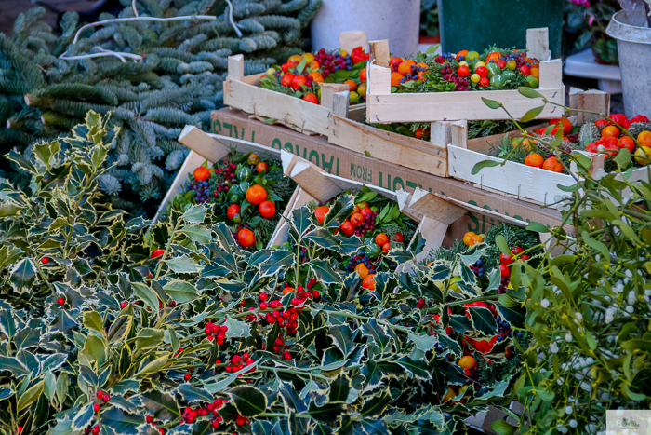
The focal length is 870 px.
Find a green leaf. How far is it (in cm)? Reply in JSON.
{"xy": [248, 401], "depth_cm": 97.2}
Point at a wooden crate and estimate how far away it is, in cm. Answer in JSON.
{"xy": [465, 101], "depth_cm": 165.0}
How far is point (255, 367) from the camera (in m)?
1.046
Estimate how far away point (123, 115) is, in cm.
199.2
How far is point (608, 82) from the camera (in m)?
2.387
